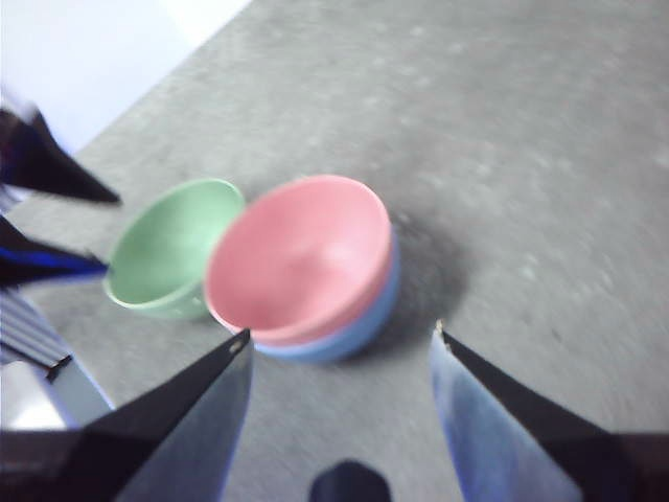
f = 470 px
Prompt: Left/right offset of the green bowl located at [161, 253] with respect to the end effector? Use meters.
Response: left: 0.191

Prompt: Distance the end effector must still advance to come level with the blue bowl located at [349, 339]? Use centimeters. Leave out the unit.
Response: 14.9

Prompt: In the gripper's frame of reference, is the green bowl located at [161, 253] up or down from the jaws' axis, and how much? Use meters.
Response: down: 0.113

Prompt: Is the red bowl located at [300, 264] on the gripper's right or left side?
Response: left

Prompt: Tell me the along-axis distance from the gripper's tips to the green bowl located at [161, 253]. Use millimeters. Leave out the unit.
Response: 351

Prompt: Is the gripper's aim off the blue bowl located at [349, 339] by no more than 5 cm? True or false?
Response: False.

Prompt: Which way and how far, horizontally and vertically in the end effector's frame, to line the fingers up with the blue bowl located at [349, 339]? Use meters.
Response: right: 0.005 and down: 0.093

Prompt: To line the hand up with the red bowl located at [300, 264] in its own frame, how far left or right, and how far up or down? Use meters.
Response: left: 0.036 and down: 0.089

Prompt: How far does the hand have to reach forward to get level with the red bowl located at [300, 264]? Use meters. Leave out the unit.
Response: 0.266

